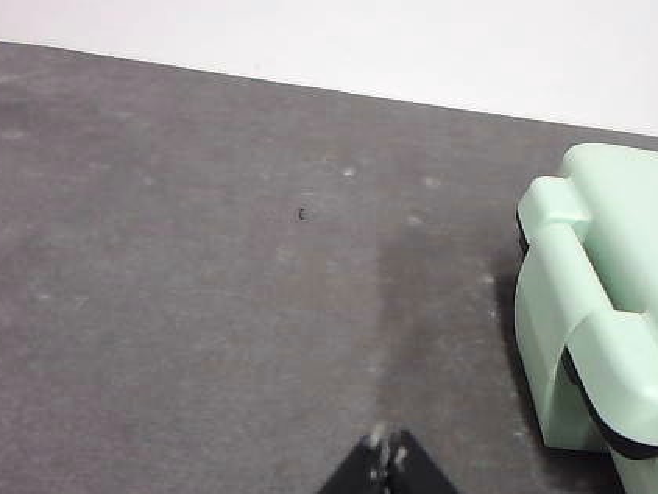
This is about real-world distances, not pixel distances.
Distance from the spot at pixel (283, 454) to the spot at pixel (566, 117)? 0.545 m
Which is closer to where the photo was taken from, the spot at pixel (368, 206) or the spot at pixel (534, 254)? the spot at pixel (534, 254)
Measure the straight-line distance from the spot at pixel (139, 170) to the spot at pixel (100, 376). 0.211 m
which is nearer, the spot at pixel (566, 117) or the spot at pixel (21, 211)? the spot at pixel (21, 211)
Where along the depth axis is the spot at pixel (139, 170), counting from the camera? 0.490 m
